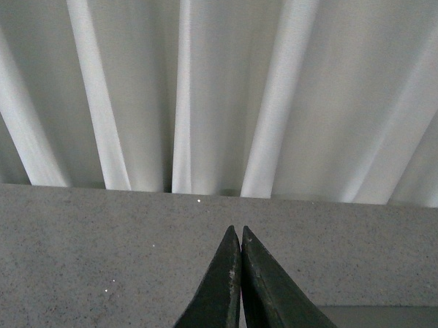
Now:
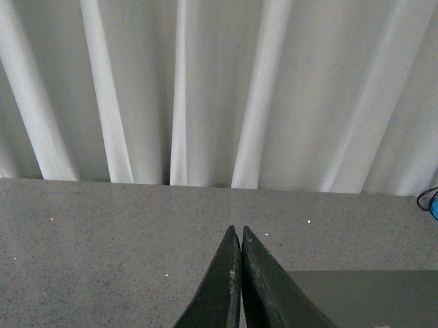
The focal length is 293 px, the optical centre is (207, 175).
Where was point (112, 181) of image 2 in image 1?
[108, 188]
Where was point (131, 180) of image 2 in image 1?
[129, 187]
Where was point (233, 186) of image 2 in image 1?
[243, 195]
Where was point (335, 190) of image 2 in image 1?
[358, 200]
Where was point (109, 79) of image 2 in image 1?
[99, 74]
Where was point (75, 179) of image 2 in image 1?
[66, 185]
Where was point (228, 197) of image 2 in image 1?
[237, 208]
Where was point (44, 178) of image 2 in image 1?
[32, 184]
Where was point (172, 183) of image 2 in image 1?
[175, 191]
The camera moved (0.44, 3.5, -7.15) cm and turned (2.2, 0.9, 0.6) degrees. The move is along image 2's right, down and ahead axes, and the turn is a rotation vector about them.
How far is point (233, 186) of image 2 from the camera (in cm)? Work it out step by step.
In image 1: (243, 195)
Lens distortion: small
Without the rotation = (243, 195) rotated by (-2.2, -0.9, -0.6) degrees = (239, 206)
Disparity in y = 206 - 186 = 20 px
Pixels from centre = 206 - 175 = 31 px
Depth = (focal length · move down - pixels from centre · move ahead) / disparity = (293 · 3.5 - 31 · (-7.15)) / 20 = (1025.5 - (-221.65)) / 20 = 1247.15 / 20 = 62.4 cm
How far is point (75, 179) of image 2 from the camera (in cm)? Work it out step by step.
In image 1: (66, 185)
Lens distortion: small
Without the rotation = (66, 185) rotated by (-2.2, -0.9, -0.6) degrees = (60, 198)
Disparity in y = 198 - 179 = 19 px
Pixels from centre = 198 - 175 = 23 px
Depth = (focal length · move down - pixels from centre · move ahead) / disparity = (293 · 3.5 - 23 · (-7.15)) / 19 = (1025.5 - (-164.45)) / 19 = 1189.95 / 19 = 62.6 cm
